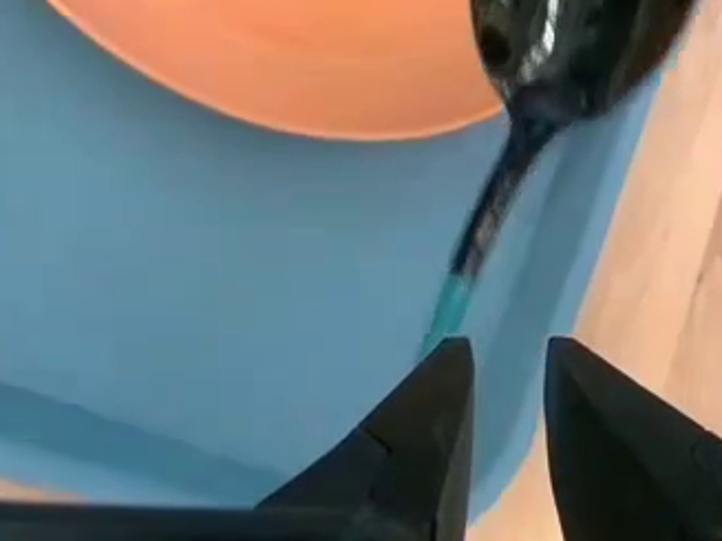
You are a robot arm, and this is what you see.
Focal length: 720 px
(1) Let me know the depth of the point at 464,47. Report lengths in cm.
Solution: The camera is 25.8 cm from the point at 464,47.
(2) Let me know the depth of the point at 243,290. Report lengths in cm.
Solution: The camera is 25.0 cm from the point at 243,290.
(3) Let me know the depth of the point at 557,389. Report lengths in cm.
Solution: The camera is 9.0 cm from the point at 557,389.
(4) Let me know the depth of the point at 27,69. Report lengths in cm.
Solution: The camera is 22.7 cm from the point at 27,69.
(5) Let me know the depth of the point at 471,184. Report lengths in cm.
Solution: The camera is 28.0 cm from the point at 471,184.
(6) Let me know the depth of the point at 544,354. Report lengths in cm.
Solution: The camera is 27.0 cm from the point at 544,354.
